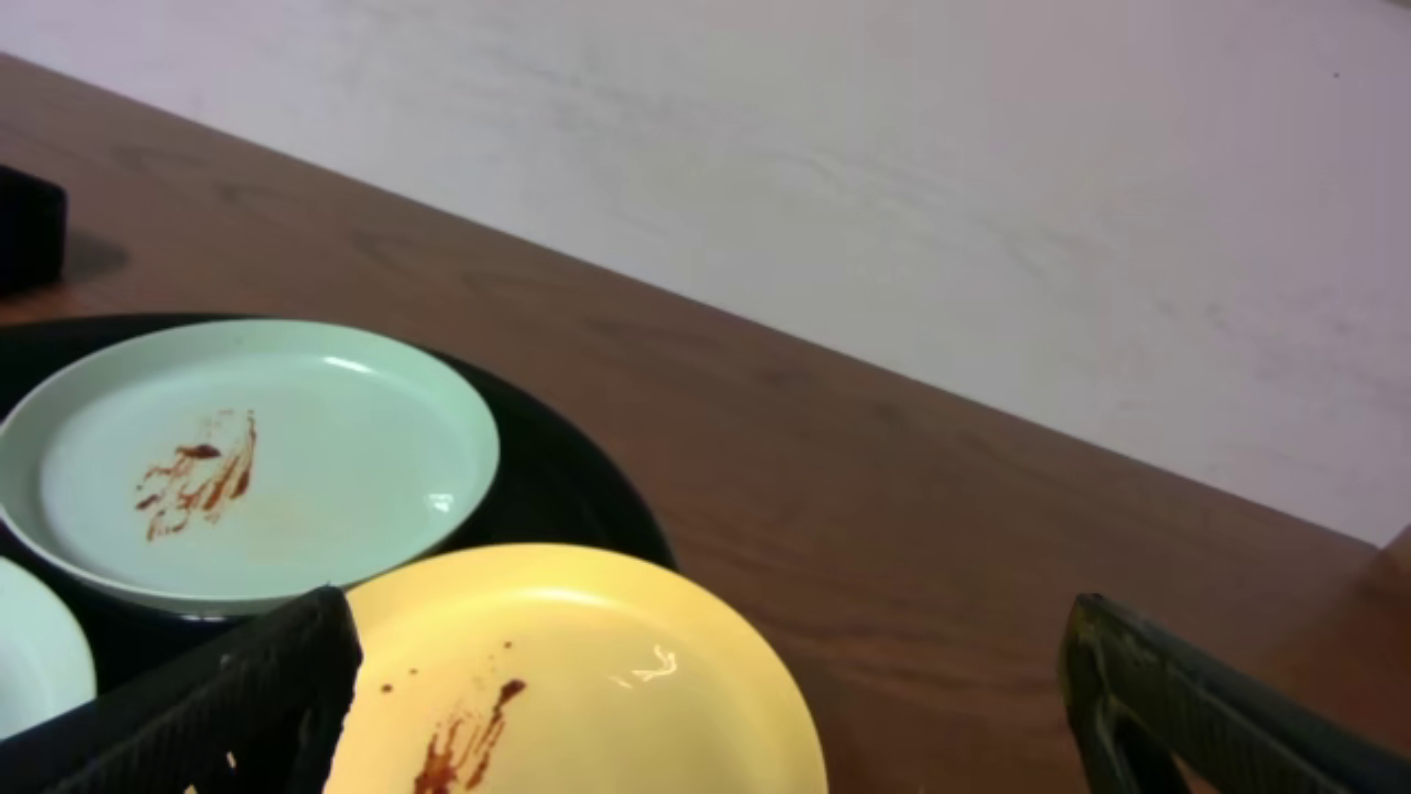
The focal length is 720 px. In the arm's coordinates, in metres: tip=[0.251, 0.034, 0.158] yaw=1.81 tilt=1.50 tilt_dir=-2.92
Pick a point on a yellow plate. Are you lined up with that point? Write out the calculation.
Yellow plate: pixel (596, 684)
Going straight down, the gripper lands: below the picture
Error right in the picture ≈ -0.002 m
Error up in the picture ≈ 0.101 m
Picture right, in the arm's axes = (cos(yaw), sin(yaw)) = (cos(1.81), sin(1.81)) = (-0.237, 0.972)
Picture up, in the arm's axes = (-sin(yaw), cos(yaw)) = (-0.972, -0.237)
Move = error right · picture right + error up · picture up = -0.002 · (-0.237, 0.972) + 0.101 · (-0.972, -0.237) = (-0.098, -0.026) m
Goal = tip + move = (0.251, 0.034) + (-0.098, -0.026) = (0.153, 0.008) m
Distance to move = √((-0.098)² + (-0.026)²) = 0.101 m
Lined up (within 0.02 m)? 0.101 ≥ 0.02, so no
